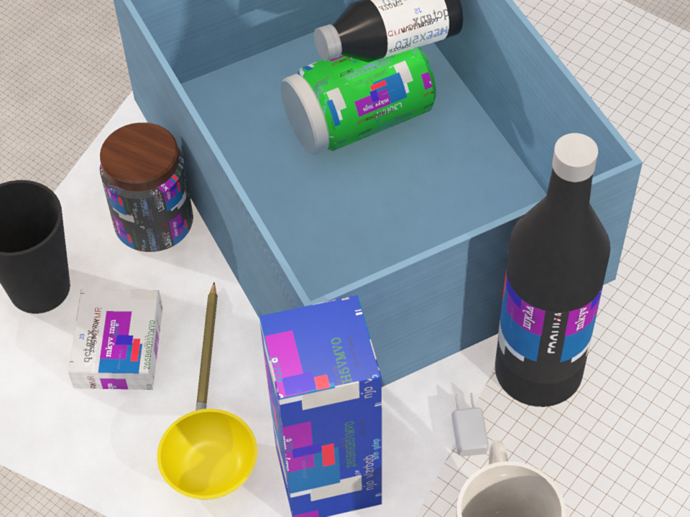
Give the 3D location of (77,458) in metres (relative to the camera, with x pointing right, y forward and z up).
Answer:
(-0.223, 1.243, -0.167)

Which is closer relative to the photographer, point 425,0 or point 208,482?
point 208,482

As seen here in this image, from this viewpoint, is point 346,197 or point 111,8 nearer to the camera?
point 346,197

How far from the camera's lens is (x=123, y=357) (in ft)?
4.14

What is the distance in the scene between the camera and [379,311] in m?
1.17

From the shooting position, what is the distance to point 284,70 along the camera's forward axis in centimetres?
147.8

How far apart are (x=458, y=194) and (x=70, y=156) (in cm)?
104.0

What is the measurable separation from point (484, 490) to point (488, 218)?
12.30 inches

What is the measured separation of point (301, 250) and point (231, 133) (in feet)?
0.51

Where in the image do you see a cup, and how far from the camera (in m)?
[38,266], 1.256 m

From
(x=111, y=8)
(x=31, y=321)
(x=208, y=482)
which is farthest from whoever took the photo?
(x=111, y=8)

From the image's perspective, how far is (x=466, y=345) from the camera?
4.236 ft

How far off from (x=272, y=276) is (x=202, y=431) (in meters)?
0.15

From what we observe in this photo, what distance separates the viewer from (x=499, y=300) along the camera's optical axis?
1257 mm

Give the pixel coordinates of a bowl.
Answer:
(207,454)

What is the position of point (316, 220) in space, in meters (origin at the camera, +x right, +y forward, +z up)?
(-0.026, 1.373, 0.035)

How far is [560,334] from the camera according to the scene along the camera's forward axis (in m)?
1.17

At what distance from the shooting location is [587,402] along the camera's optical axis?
1263 mm

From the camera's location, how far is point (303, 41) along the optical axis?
1499 mm
